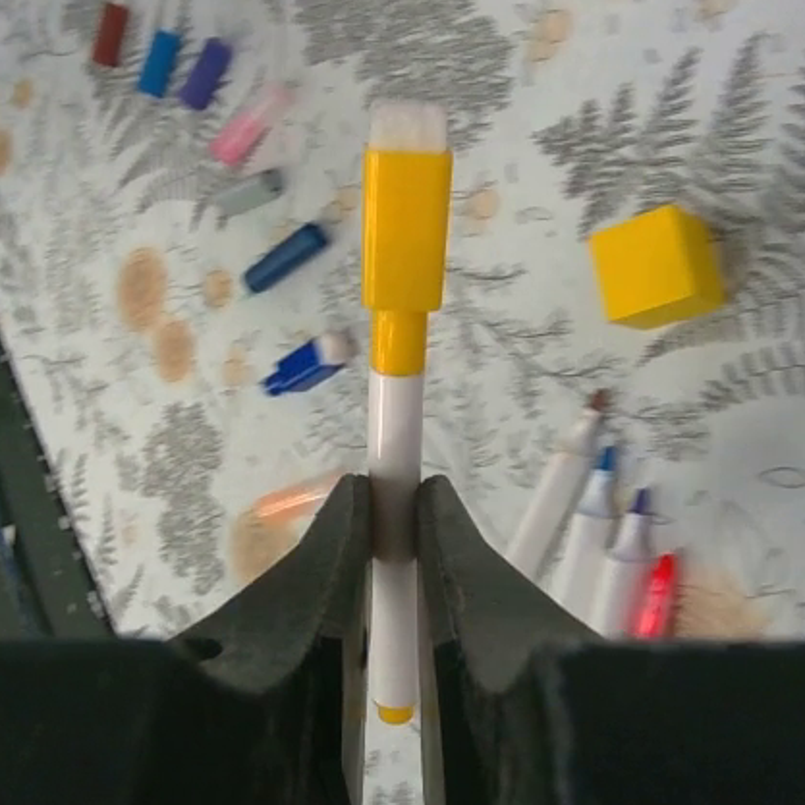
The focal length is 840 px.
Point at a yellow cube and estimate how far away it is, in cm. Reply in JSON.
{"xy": [649, 251], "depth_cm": 21.8}
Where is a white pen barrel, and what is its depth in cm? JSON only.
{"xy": [394, 390], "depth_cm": 13.5}
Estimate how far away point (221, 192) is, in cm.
36.6
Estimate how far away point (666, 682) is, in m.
0.033
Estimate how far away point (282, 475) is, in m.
0.335
